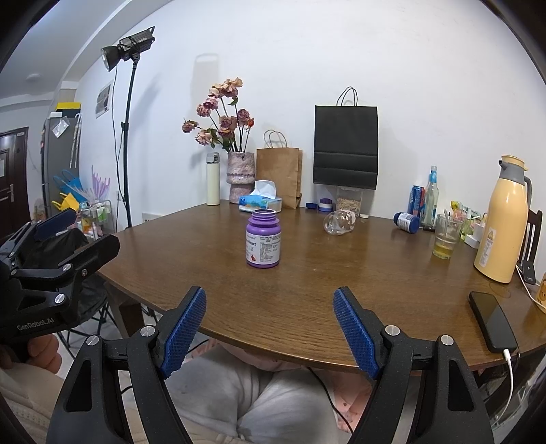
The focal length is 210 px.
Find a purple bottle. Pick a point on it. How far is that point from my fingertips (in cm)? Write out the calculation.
Where the fingertips would meet: pixel (271, 289), depth ≈ 12.9 cm
Purple bottle: pixel (263, 238), depth ≈ 35.5 cm
Forward = object depth − fingertip depth = 35.5 − 12.9 = 22.6 cm
Right of the fingertips ≈ -1.2 cm
Down from the fingertips ≈ -2.4 cm
Distance = √(forward² + right² + down²) = √(22.6² + (-1.2)² + (-2.4)²) = 22.8 cm
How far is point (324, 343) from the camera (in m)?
0.206
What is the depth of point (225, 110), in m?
0.908
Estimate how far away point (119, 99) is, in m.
1.172
